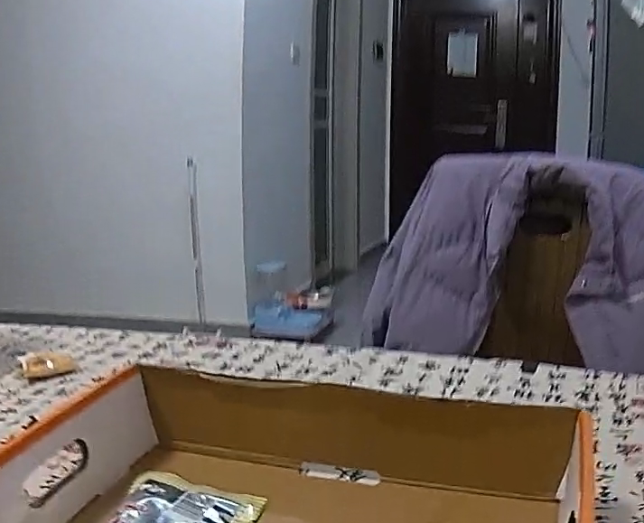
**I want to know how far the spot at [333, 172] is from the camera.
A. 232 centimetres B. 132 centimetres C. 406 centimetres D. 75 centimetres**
C

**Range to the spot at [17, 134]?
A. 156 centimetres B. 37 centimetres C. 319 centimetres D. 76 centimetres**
C

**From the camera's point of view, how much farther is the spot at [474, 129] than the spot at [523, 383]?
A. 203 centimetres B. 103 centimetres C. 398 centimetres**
C

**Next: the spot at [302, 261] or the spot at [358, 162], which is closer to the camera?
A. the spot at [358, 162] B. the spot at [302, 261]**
B

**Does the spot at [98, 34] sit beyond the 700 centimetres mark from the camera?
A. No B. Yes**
A

